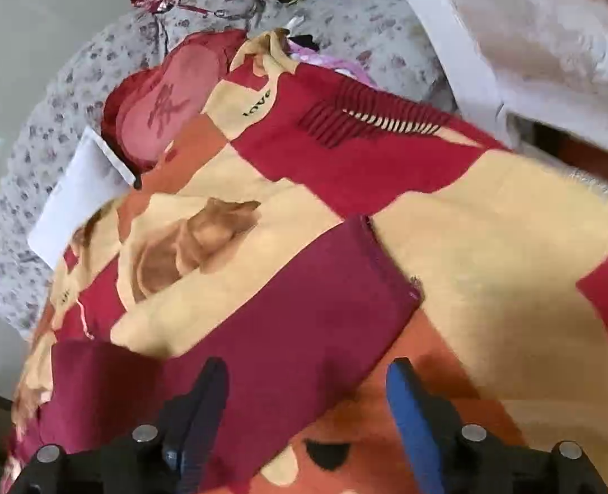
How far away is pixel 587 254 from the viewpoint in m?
0.140

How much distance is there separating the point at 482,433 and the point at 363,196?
0.171 metres

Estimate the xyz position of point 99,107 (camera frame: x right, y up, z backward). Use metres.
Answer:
(-0.550, 0.393, -0.766)

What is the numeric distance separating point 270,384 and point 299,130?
265mm

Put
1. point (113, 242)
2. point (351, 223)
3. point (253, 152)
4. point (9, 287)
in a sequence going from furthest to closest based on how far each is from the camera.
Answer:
point (9, 287), point (113, 242), point (253, 152), point (351, 223)

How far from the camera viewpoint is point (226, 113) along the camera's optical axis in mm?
500

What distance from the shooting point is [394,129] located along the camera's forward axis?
276 mm

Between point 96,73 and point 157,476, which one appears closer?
point 157,476

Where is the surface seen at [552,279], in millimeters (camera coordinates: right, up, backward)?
(126, -13, -142)

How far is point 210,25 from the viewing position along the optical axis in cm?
76.1

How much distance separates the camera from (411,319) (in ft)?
0.505

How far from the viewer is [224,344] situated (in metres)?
0.227

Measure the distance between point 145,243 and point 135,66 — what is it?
64.5 cm

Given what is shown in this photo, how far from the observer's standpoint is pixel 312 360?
0.579 ft

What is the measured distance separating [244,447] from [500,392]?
147 millimetres

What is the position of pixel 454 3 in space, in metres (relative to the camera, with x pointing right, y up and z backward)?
(0.107, 0.177, -0.185)

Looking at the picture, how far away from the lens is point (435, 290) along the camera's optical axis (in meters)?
0.156

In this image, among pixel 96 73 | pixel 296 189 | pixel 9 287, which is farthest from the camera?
pixel 9 287

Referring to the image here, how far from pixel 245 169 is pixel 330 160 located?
13.7 centimetres

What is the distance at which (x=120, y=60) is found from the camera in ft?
2.437

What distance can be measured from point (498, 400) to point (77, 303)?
60.4 cm

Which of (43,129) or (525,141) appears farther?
(43,129)

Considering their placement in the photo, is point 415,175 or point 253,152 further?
point 253,152
